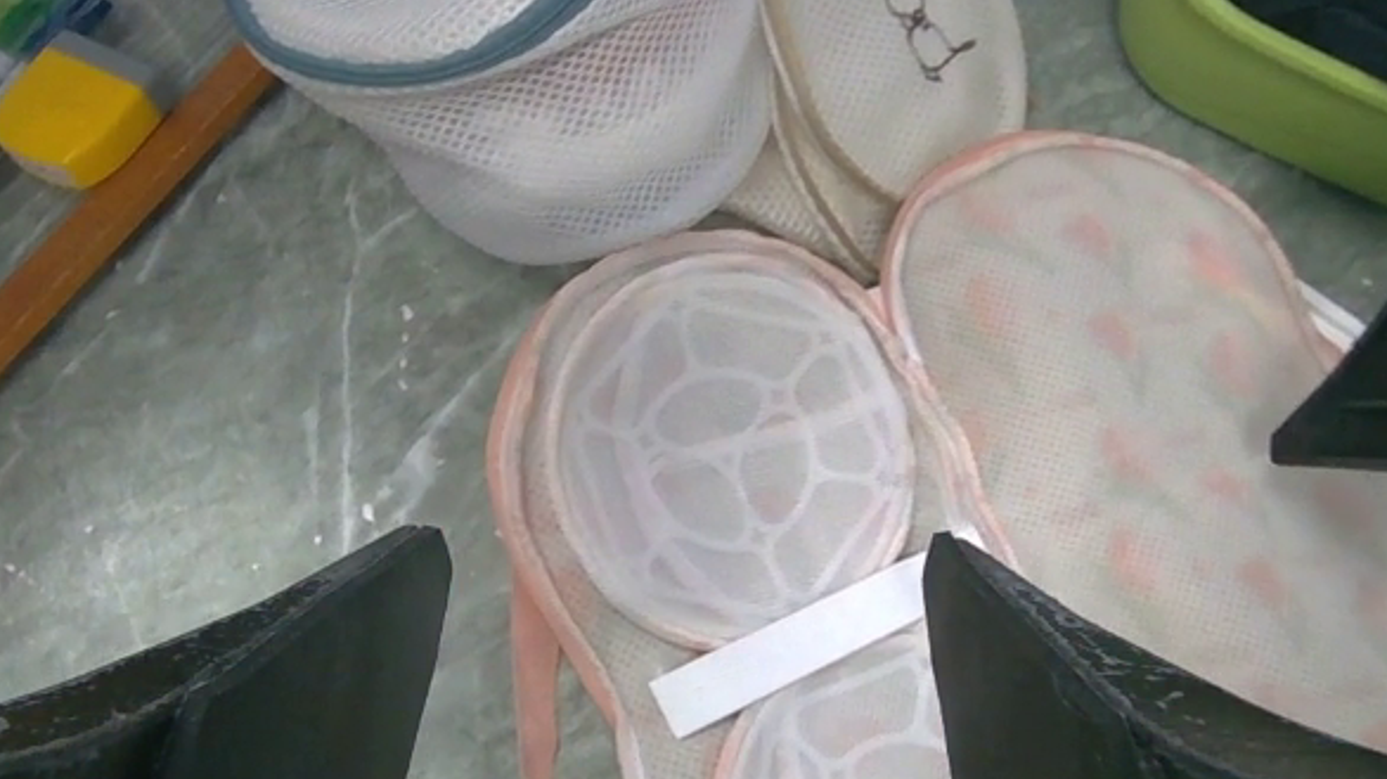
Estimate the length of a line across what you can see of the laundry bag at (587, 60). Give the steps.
Real span ≈ 18.1 cm
Endpoints: (261, 60), (765, 60)
Apparent span = 765 − 261 = 504 px
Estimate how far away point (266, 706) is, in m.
0.092
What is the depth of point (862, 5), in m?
0.426
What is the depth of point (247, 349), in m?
0.392
